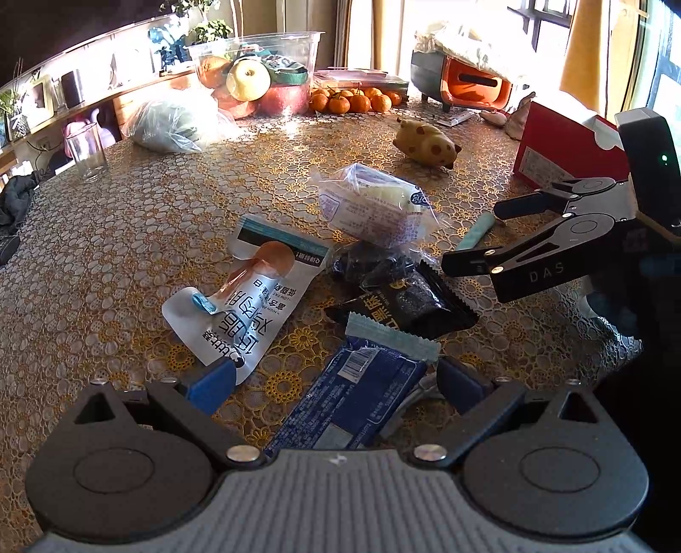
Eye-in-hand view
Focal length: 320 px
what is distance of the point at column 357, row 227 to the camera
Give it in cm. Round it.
20 cm

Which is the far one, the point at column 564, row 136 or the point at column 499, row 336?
the point at column 564, row 136

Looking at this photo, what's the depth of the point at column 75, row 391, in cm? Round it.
15 cm

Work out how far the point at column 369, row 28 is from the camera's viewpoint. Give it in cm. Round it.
121 cm

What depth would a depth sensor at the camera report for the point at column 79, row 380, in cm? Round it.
15 cm

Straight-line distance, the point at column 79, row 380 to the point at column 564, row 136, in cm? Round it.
51 cm

